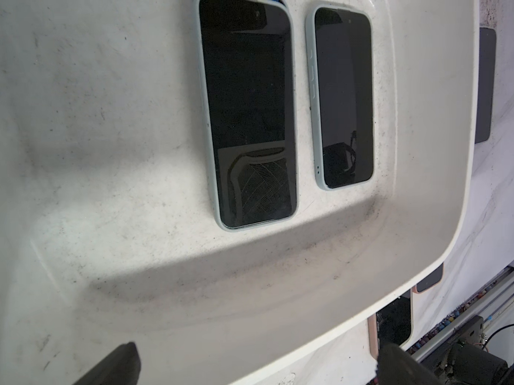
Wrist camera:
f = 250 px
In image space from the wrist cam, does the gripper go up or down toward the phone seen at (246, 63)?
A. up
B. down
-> A.
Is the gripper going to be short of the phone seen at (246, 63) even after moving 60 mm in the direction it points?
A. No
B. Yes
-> B.
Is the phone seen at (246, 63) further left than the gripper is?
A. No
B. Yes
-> B.
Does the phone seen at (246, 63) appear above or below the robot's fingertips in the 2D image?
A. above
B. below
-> A.
